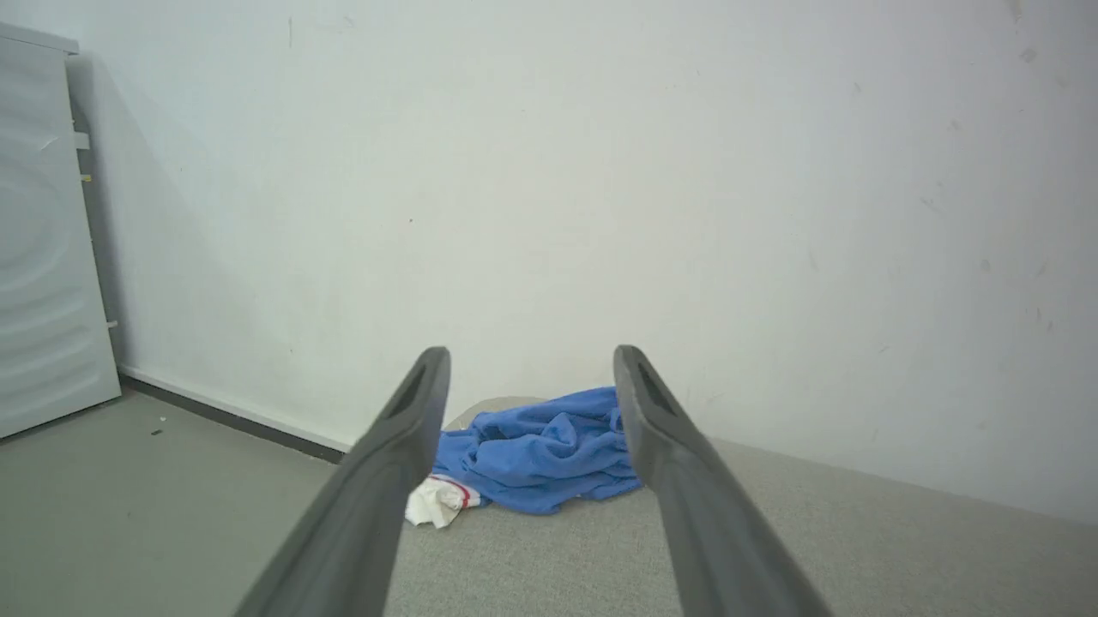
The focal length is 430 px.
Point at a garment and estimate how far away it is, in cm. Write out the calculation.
Position in the image: (536, 450)
Endpoints: (521, 407), (544, 514)
Size in the image = √((544 - 521)² + (514 - 407)²) = 109 px
Actual size ≈ 9.4 cm
Depth = focal length × actual size / size in the image = 430 × 9.4 / 109 = 37.1 cm
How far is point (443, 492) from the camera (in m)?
0.359
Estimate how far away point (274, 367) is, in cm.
98.2
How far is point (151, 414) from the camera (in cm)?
113.2
